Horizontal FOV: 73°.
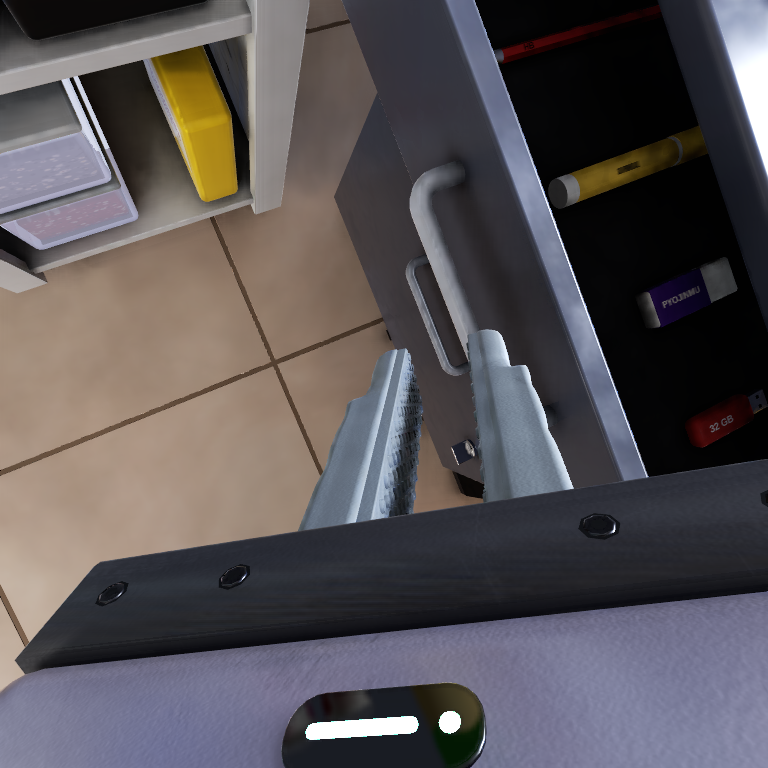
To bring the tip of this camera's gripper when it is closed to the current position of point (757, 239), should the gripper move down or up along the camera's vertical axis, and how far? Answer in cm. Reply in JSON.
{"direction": "up", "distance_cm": 5.6}

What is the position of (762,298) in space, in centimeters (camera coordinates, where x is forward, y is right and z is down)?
(22.3, 16.3, -3.7)

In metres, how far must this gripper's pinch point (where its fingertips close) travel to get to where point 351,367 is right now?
0.648

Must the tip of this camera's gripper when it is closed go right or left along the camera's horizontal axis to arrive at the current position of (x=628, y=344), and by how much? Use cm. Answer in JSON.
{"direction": "right", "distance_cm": 12.2}

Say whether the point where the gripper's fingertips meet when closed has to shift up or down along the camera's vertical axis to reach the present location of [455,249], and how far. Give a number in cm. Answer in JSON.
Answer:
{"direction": "up", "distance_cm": 6.5}

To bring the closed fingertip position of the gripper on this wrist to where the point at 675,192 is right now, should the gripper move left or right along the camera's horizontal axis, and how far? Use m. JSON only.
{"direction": "right", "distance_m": 0.154}

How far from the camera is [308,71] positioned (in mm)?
813

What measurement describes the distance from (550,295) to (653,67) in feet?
0.674

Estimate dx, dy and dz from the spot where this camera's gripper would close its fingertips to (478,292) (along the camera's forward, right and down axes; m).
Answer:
(0.079, 0.027, -0.042)

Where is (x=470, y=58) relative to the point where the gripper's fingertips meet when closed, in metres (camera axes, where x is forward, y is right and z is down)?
(0.015, 0.012, -0.121)

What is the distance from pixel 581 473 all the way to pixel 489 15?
24.9 centimetres

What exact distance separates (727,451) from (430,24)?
0.958 feet

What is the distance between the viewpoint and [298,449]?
0.807 metres

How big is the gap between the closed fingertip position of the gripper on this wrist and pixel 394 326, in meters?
0.558

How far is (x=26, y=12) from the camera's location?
0.951 feet

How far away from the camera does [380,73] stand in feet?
0.876

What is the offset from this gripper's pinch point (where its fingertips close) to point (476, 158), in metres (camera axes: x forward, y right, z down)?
(0.033, 0.017, -0.090)

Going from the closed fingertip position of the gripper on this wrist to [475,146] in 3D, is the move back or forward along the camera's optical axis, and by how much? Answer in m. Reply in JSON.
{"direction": "forward", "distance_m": 0.030}

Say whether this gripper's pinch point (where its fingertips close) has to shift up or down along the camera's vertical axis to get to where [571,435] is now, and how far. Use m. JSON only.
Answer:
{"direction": "down", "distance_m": 0.028}

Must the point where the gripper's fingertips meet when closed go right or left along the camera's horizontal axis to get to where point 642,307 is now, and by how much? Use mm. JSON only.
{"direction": "right", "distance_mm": 129}
